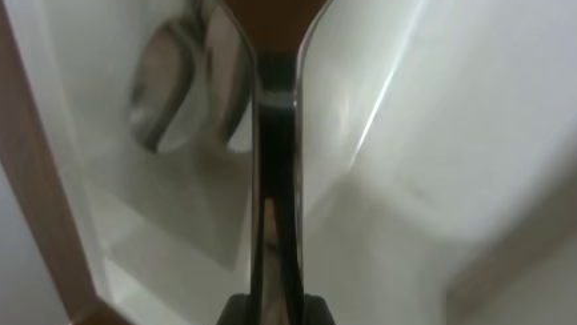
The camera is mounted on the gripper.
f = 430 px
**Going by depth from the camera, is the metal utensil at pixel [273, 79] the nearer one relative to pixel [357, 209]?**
Yes

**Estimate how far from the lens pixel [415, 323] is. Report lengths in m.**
Estimated at 0.179 m.

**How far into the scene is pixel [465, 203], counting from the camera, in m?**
Estimated at 0.152 m.

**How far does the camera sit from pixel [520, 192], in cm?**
It's 13.9 cm away.

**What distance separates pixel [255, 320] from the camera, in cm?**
8.1 cm or so.

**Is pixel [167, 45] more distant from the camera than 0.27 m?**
No

